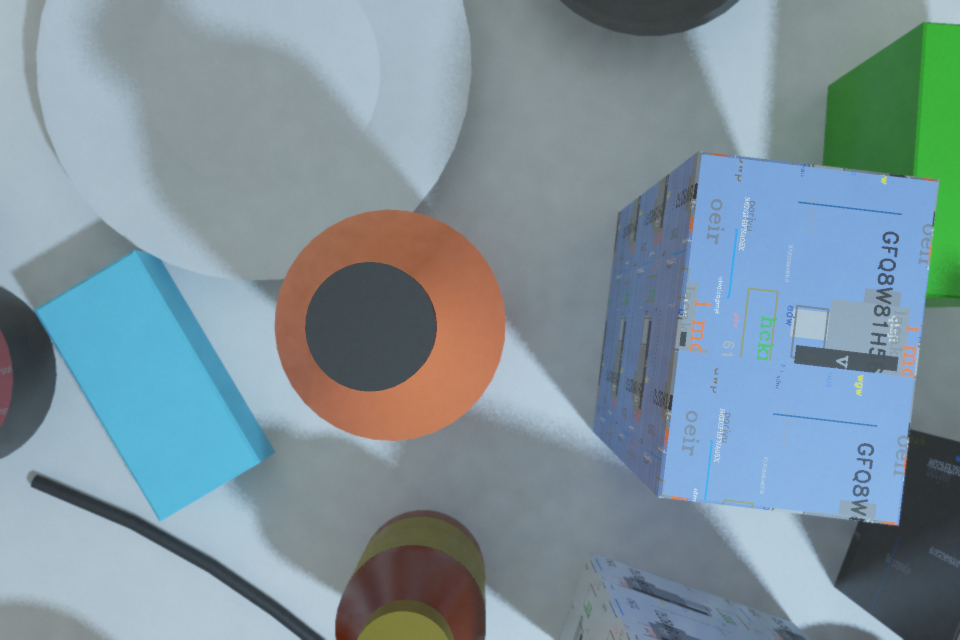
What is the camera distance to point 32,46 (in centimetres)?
42.3

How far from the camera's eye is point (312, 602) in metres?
0.423

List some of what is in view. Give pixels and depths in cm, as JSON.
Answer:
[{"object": "bottle", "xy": [390, 325], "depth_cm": 24.4}]

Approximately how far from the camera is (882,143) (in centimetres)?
35.9

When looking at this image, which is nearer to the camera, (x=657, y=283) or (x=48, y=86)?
(x=657, y=283)

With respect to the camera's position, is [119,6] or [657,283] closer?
[657,283]

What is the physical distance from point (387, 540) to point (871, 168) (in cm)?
21.4

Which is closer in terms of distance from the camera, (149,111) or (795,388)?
(795,388)

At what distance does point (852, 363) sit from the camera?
26.7 centimetres

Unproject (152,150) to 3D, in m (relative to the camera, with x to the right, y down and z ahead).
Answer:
(-0.129, -0.067, 0.416)

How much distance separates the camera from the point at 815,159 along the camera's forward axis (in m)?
0.423

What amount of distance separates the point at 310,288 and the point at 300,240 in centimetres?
13.5

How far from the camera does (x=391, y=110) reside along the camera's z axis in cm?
41.6

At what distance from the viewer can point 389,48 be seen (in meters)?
0.417

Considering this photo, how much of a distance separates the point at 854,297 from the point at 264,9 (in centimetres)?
26.4

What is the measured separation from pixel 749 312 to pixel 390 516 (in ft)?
0.671

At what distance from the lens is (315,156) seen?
419 millimetres

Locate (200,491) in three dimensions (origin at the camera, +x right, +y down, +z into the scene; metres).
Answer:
(-0.104, 0.064, 0.392)
